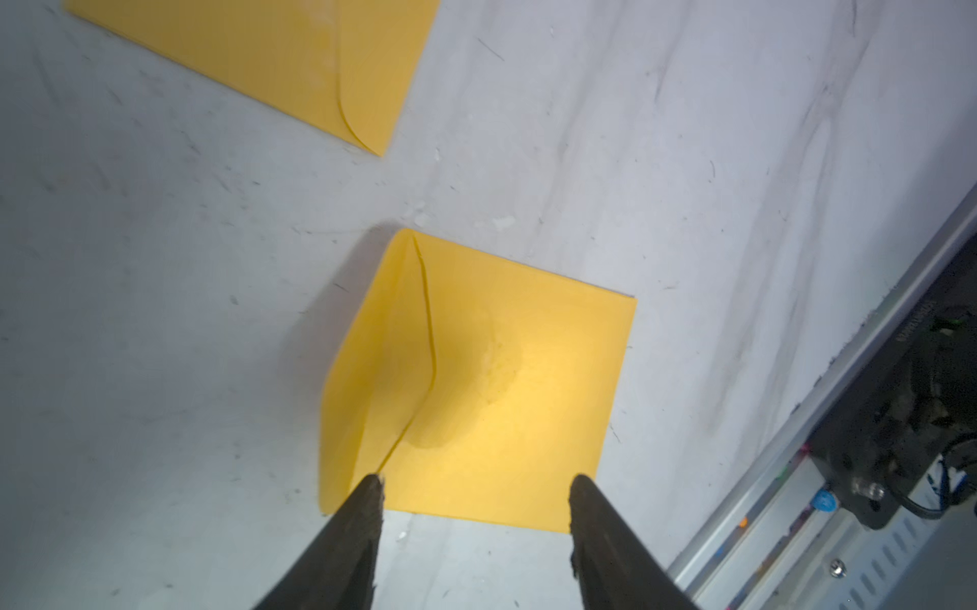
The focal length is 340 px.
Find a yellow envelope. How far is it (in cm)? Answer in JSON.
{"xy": [501, 395], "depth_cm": 15.4}
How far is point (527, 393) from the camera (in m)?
0.157
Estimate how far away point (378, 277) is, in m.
0.140
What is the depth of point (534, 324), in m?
0.156
